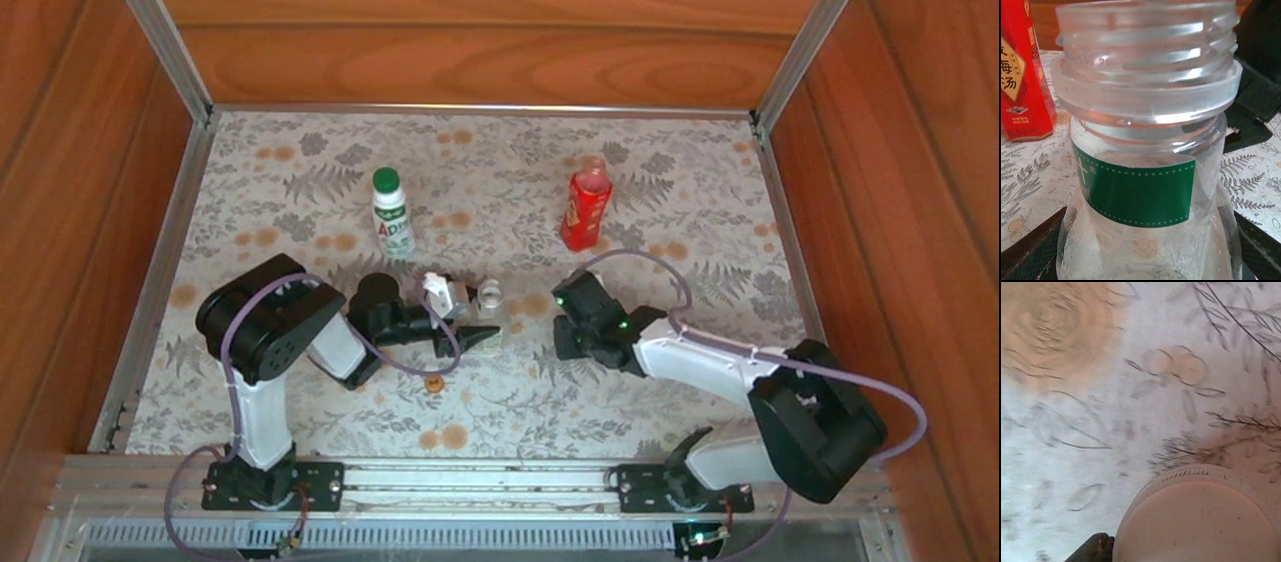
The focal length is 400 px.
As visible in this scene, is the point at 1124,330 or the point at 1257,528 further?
the point at 1124,330

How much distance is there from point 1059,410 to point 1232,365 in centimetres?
5.4

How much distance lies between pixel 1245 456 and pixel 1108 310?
61 millimetres

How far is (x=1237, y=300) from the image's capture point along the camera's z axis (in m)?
0.116

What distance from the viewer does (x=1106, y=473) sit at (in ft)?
0.402

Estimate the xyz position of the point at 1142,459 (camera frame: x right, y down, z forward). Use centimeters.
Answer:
(0.1, 1.1, 12.1)

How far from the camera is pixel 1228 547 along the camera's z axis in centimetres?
8.6

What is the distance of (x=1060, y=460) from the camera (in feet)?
0.412

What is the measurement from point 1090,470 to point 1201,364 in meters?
0.046

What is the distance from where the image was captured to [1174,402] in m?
0.119

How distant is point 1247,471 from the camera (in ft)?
0.375

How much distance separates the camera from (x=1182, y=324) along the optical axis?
11.9 centimetres

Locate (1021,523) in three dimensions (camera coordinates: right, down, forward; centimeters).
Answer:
(-3.6, 3.1, 12.7)

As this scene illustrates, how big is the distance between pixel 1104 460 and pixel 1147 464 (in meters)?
0.013

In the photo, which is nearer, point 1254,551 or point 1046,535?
point 1254,551

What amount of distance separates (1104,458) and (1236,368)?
4.8cm

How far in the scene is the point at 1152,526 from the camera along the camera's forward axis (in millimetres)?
89

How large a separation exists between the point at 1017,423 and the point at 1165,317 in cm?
5.6

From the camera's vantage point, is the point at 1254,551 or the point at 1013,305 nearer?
the point at 1254,551

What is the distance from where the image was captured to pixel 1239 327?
0.380 feet

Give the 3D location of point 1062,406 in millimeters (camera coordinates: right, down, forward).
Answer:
(-24, -5, 126)
